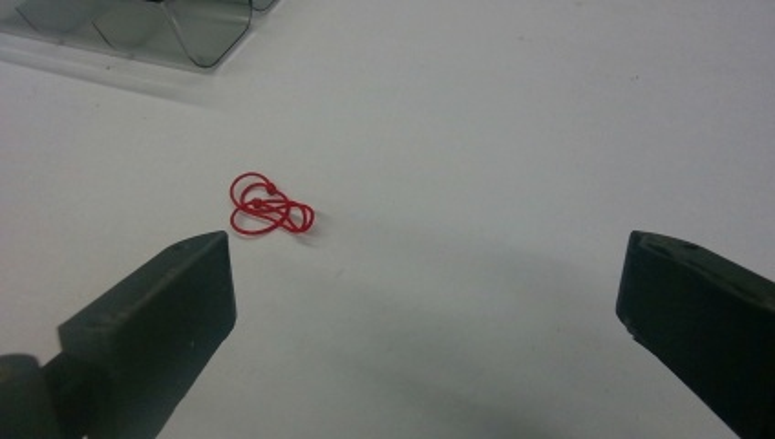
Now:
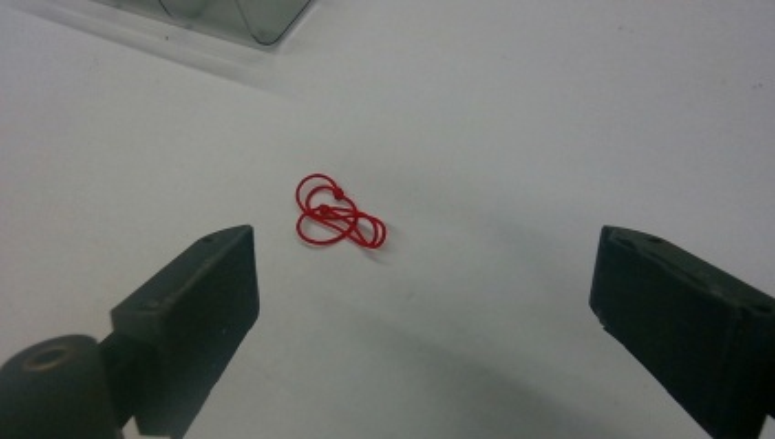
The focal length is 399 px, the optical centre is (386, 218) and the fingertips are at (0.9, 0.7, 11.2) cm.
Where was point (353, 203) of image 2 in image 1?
[285, 195]
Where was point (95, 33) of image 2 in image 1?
[36, 67]
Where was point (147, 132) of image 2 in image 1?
[85, 149]
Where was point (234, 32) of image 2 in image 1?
[174, 58]
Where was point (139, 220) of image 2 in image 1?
[74, 229]
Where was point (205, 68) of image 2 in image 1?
[145, 91]
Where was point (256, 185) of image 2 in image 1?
[192, 187]
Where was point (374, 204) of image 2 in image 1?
[304, 194]
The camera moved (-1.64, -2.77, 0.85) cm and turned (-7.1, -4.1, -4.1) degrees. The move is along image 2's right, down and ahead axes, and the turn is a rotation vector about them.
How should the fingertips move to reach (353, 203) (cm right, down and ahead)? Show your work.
In image 1: (285, 195)
Lens distortion: small
Corrected for the turn = (285, 195) rotated by (7.1, 4.1, 4.1) degrees = (317, 139)
Parallax in y = 139 - 203 = -64 px
Pixels from centre = 139 - 218 = -79 px
Depth = (focal length · move down - pixels from centre · move ahead) / parallax = (399 · (-2.77) - (-79) · 0.85) / (-64) = (-1105.23 - (-67.15)) / (-64) = -1038.08 / (-64) = 16.2 cm
Right of the camera = (x - centre x) · depth / focal length = (353 - 386) · 16.2 / 399 = -1.3 cm
Down from the camera = (y - centre y) · depth / focal length = (203 - 218) · 16.2 / 399 = -0.6 cm
From the fingertips = (right, down, depth) - fingertips = (-1.3, -0.6, 16.2) - (0.9, 0.7, 11.2) = (-2.2, -1.3, 5.0) cm
Between the fingers? no
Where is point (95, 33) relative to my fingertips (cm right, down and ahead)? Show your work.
In image 1: (36, 67)
Lens distortion: small
Corrected for the turn = (36, 67) rotated by (7.1, 4.1, 4.1) degrees = (78, -6)
Parallax in y = -6 - 33 = -39 px
Pixels from centre = -6 - 218 = -224 px
Depth = (focal length · move down - pixels from centre · move ahead) / parallax = (399 · (-2.77) - (-224) · 0.85) / (-39) = (-1105.23 - (-190.4)) / (-39) = -914.83 / (-39) = 23.5 cm
Right of the camera ≈ -17.3 cm
Down from the camera ≈ -11.1 cm
From the fingertips = (right, down, depth) - fingertips = (-17.3, -11.1, 23.5) - (0.9, 0.7, 11.2) = (-18.2, -11.8, 12.3) cm
Between the fingers? no
